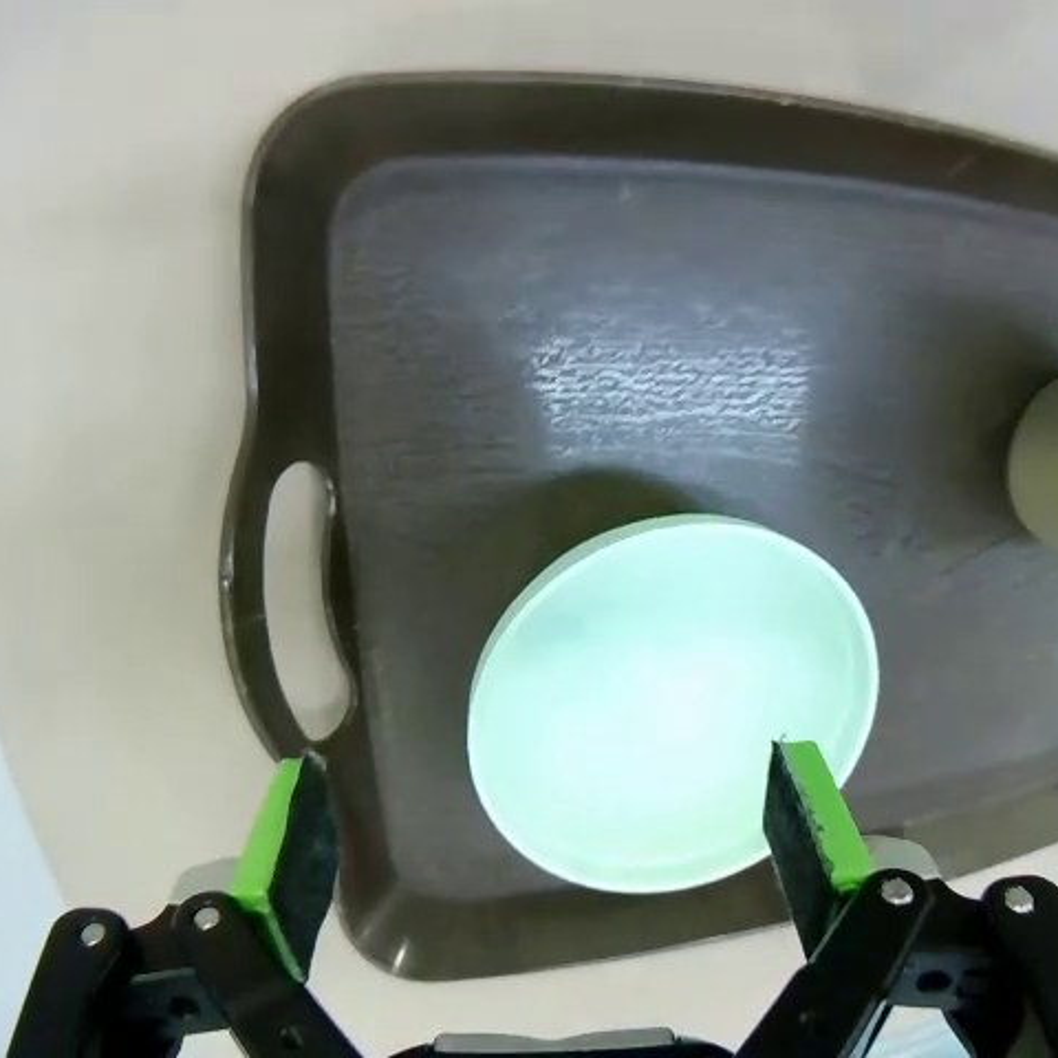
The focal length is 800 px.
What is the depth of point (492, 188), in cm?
20.9
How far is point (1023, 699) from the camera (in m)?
0.310
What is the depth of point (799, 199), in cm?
22.5
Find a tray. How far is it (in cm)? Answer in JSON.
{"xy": [556, 309], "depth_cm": 22.2}
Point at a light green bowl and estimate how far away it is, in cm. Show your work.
Position in the image: (688, 640)
Edges: (512, 843), (821, 558)
Size in the image = sqrt((821 - 512)**2 + (843 - 558)**2) = 420 px
Physical size ~ 11.4 cm
Distance = focal length * physical size / size in the image = 800 * 11.4 / 420 = 21.7 cm
